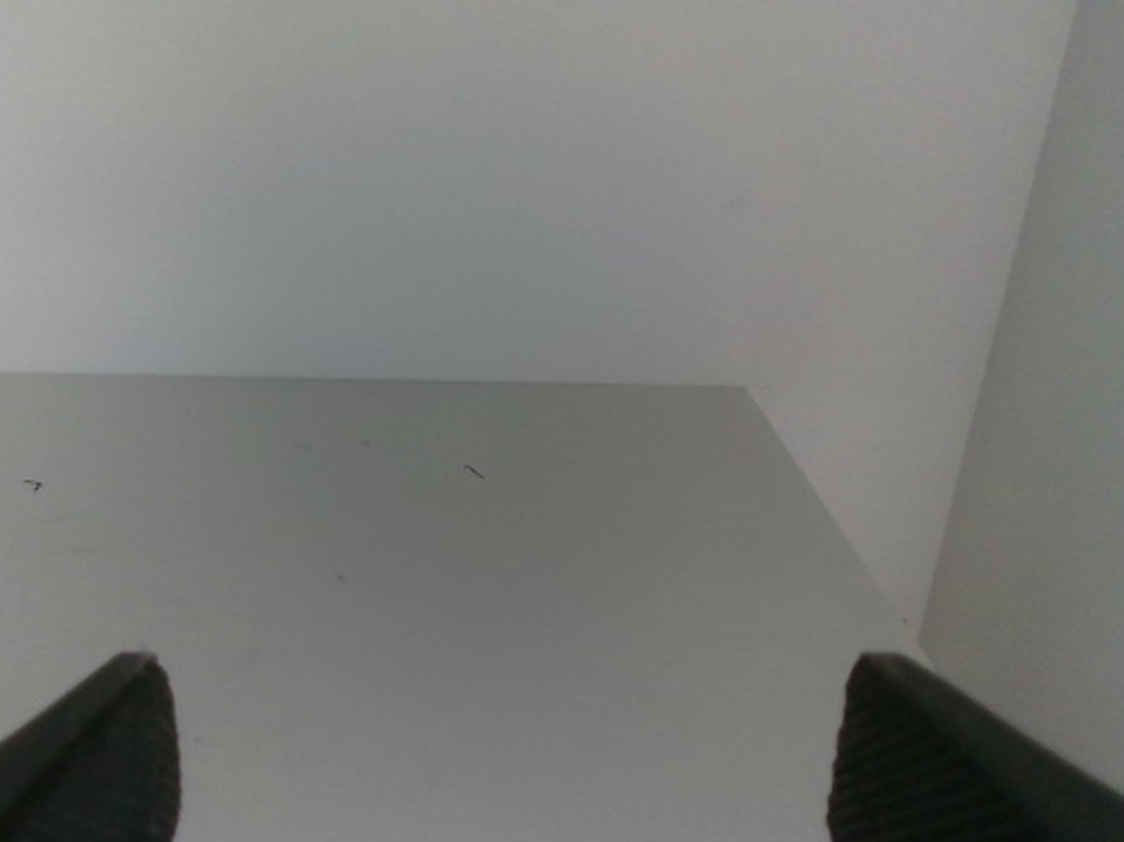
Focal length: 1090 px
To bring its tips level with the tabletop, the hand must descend 170 millimetres.
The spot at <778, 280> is 72 millimetres above the tabletop.
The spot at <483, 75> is 180 millimetres above the tabletop.
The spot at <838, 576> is 0 millimetres above the tabletop.
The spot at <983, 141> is 153 millimetres above the tabletop.
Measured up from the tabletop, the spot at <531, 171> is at 130 millimetres.
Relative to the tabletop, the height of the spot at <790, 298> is 61 millimetres.
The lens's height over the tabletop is 249 millimetres.
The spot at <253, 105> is 160 millimetres above the tabletop.
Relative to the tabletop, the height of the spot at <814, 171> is 134 millimetres.
